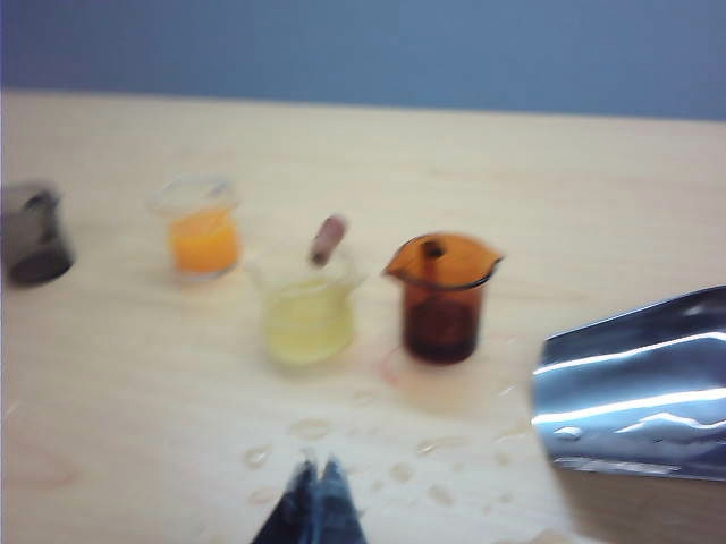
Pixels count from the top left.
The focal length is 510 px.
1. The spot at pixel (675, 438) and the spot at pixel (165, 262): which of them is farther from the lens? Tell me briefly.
The spot at pixel (165, 262), I'd say.
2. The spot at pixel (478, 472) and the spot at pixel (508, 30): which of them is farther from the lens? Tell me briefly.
The spot at pixel (508, 30), I'd say.
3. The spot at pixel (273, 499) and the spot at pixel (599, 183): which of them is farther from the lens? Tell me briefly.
The spot at pixel (599, 183), I'd say.
